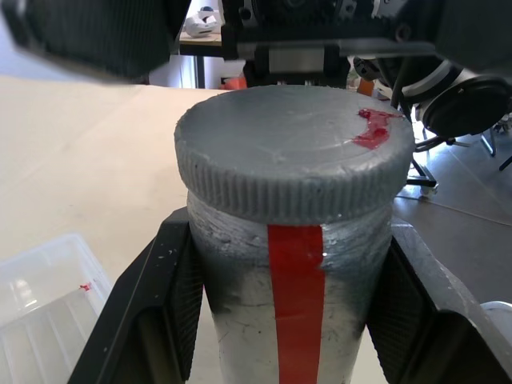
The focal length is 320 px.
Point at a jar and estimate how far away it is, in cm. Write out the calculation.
Position in the image: (292, 309)
Opposite edges: (192, 234), (390, 234)
Span in the image = 390 - 192 = 198 px
Real span ≈ 4.3 cm
Depth = focal length · real span / span in the image = 320 · 4.3 / 198 = 6.9 cm
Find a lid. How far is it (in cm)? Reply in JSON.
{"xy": [292, 152], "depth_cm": 5.7}
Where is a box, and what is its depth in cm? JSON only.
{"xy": [43, 312], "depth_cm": 21.8}
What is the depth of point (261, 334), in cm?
7.1
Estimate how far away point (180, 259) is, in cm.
6.7
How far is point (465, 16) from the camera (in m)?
0.08
